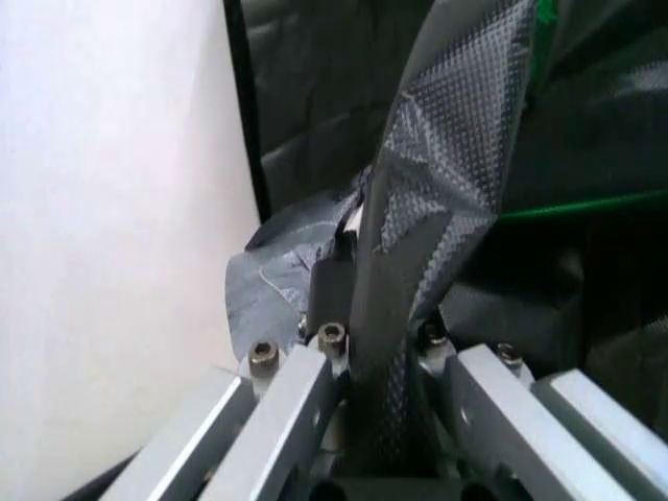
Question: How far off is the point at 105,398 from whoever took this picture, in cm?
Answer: 41.1 cm

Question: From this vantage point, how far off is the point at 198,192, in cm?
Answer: 40.7 cm

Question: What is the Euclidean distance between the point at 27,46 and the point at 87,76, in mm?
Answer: 42 mm

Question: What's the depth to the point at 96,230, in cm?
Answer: 35.9 cm

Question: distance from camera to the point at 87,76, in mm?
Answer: 321 mm

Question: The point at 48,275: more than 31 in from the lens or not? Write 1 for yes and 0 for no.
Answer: 0

